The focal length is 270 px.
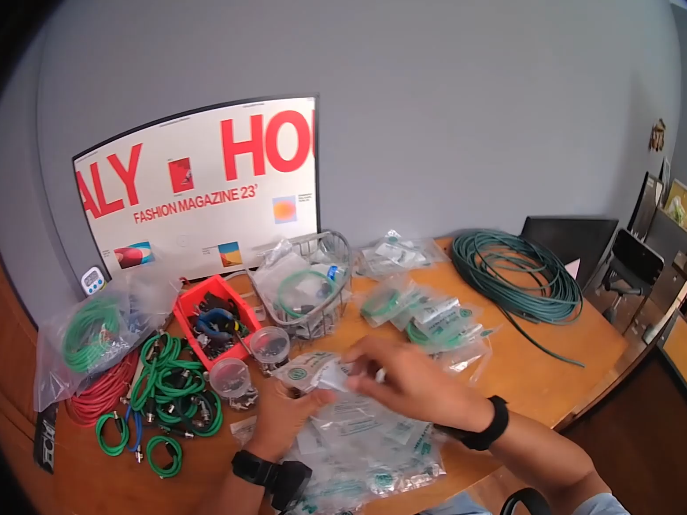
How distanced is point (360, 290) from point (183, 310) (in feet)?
1.22

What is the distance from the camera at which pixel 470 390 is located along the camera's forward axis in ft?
0.82

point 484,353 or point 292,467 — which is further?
point 484,353

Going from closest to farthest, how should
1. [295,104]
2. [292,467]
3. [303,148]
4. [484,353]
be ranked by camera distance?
[292,467] → [484,353] → [295,104] → [303,148]

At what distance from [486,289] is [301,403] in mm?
489

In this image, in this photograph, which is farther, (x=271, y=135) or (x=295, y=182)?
(x=295, y=182)

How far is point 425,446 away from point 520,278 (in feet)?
1.80

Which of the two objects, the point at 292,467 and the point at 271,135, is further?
the point at 271,135

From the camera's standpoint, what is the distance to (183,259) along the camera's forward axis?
1.832 ft

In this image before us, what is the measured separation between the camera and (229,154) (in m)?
0.49

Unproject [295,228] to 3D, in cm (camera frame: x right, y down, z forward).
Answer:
(-11.2, -6.7, 61.9)

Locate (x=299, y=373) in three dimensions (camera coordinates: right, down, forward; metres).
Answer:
(-0.056, 0.139, 0.305)

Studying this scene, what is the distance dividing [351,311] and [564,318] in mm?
532

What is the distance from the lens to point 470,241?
73.0 cm

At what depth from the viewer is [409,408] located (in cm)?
23.8

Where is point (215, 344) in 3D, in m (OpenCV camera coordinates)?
(-0.220, 0.143, 0.408)

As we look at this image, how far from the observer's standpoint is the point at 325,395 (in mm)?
289

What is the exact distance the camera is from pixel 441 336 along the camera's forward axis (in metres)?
0.40

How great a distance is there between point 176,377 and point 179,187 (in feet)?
1.20

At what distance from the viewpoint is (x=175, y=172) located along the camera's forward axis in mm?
462

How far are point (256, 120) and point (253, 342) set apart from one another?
0.41 metres

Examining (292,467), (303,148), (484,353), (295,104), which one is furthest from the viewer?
(303,148)

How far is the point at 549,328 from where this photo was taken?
48.5 cm
